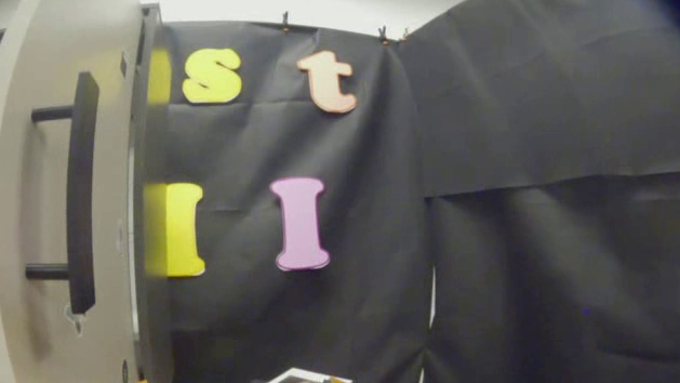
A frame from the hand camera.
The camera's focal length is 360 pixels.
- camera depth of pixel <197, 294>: 79.7 cm
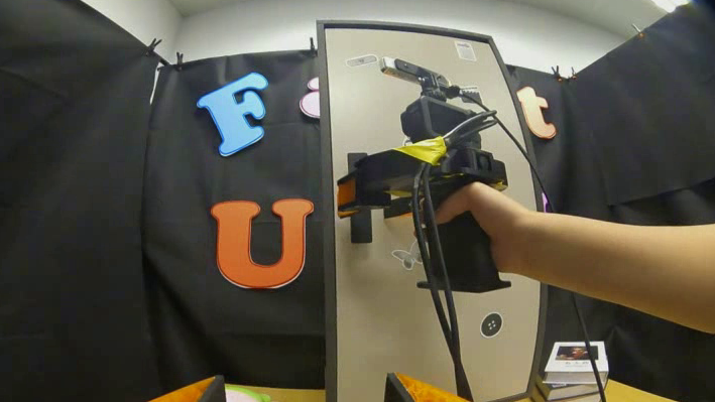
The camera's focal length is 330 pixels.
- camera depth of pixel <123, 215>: 77.8 cm
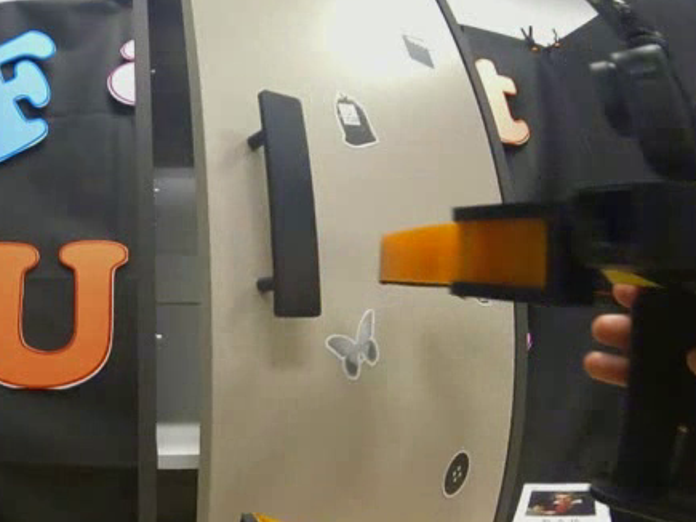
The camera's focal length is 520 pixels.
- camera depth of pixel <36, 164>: 81.8 cm
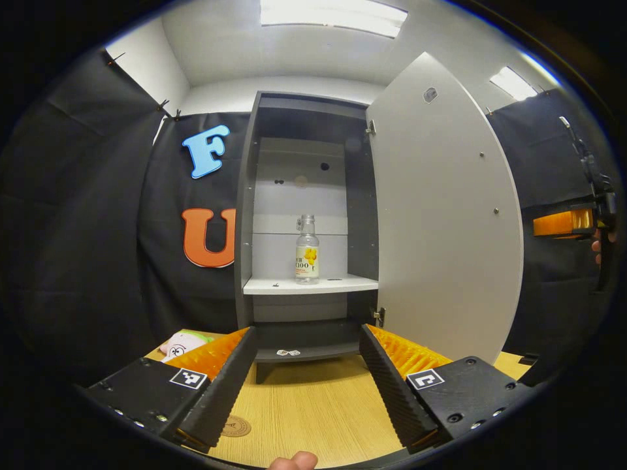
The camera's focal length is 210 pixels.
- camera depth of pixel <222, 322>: 84.5 cm
